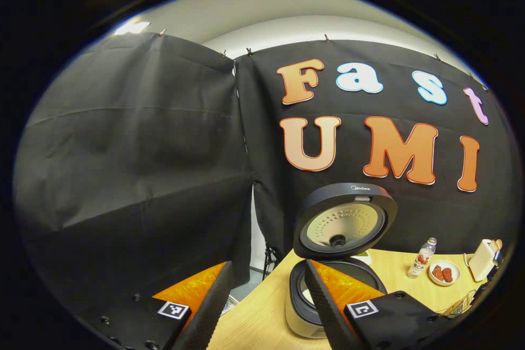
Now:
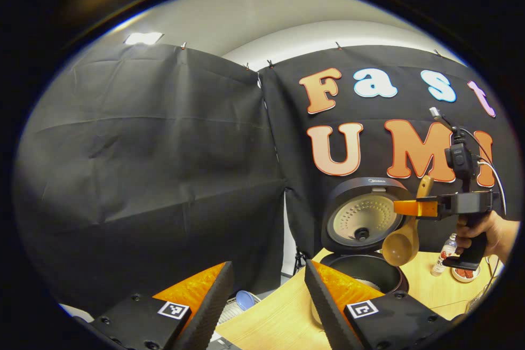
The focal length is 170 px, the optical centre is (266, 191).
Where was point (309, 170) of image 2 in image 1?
[280, 163]
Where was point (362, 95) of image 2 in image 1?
[343, 88]
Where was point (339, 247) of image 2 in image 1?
[311, 254]
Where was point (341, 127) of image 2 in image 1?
[317, 120]
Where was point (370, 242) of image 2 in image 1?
[344, 249]
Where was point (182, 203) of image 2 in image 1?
[140, 203]
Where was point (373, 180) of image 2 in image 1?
[356, 187]
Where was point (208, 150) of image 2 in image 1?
[170, 142]
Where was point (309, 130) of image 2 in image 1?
[282, 122]
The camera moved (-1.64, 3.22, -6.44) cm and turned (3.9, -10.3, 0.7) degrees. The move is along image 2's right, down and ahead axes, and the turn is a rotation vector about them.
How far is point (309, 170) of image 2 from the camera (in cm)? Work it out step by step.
Match in image 1: (280, 163)
Lens distortion: small
Corrected for the turn = (280, 163) rotated by (-3.9, 10.3, -0.7) degrees = (311, 174)
Disparity in y = 174 - 170 = 4 px, too small to triangulate
Depth by eye ≈ 109.4 cm
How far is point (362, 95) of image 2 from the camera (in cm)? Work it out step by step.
Match in image 1: (343, 88)
Lens distortion: too large to triangulate
Depth by eye ≈ 65.9 cm
